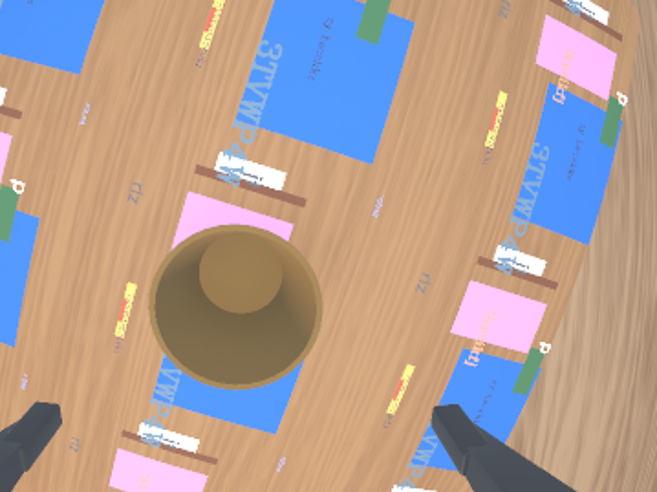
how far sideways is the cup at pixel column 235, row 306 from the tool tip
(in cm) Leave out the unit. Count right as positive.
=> -1.1
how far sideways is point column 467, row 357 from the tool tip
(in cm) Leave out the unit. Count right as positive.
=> 14.4
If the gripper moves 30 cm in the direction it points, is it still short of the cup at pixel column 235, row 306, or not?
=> no
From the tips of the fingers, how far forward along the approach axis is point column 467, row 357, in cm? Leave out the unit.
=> 17.7
